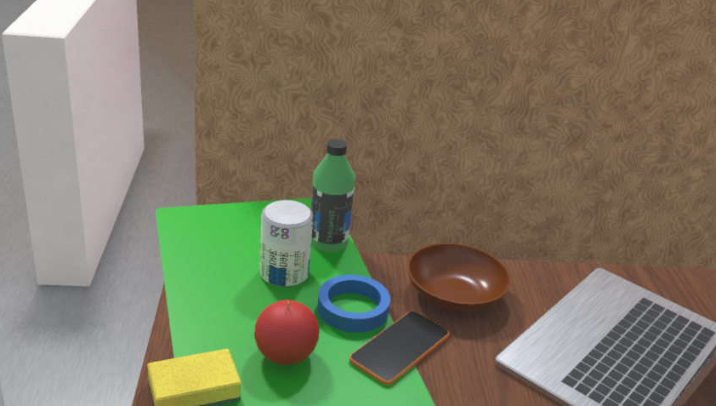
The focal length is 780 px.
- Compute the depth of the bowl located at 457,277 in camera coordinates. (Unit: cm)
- The depth is 120.1 centimeters.
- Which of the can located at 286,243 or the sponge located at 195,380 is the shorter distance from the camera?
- The sponge.
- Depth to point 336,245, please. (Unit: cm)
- 123.1 centimeters or so.
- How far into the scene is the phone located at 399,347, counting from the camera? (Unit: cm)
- 104.0 centimeters or so.
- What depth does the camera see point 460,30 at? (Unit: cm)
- The depth is 143.0 centimeters.
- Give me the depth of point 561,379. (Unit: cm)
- Maybe 101.1 centimeters.
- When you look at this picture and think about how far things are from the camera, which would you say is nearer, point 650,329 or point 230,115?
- The closer one is point 650,329.
